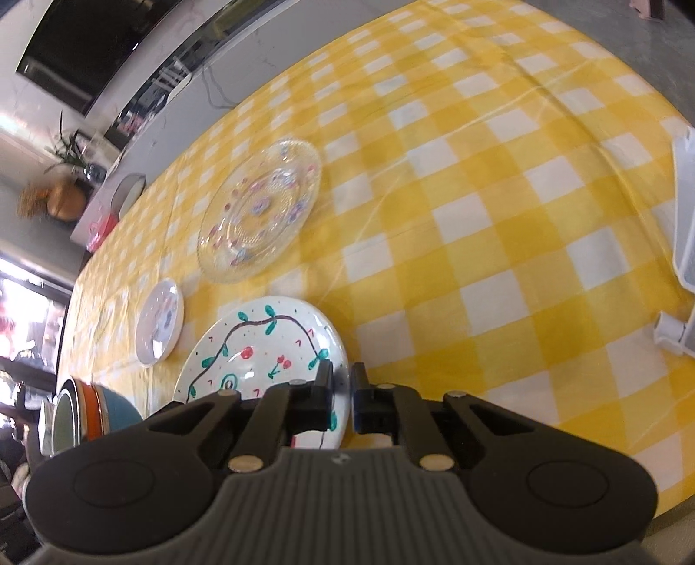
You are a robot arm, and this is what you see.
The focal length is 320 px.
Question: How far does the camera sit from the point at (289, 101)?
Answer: Looks like 33.8 centimetres.

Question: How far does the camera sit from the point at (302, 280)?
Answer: Looks like 22.5 centimetres.

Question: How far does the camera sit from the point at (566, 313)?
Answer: Looks like 13.1 centimetres.

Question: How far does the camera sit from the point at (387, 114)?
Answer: Looks like 24.2 centimetres.

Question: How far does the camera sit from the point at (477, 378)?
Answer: Looks like 14.5 centimetres.

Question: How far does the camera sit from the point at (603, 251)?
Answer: Looks like 12.7 centimetres.

